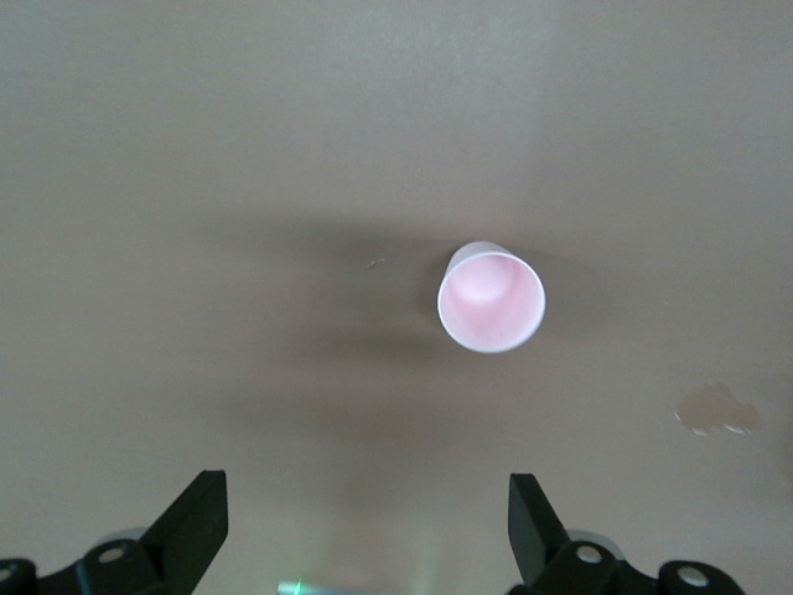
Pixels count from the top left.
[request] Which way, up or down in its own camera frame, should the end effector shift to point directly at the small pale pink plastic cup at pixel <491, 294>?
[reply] up
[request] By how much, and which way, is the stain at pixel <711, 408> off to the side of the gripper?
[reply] 31.3 centimetres to the right
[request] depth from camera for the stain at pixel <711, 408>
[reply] 46.3 centimetres
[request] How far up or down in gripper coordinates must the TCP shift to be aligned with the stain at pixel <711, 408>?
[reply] 6.7 centimetres down
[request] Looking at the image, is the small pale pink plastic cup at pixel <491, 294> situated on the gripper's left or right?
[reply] right
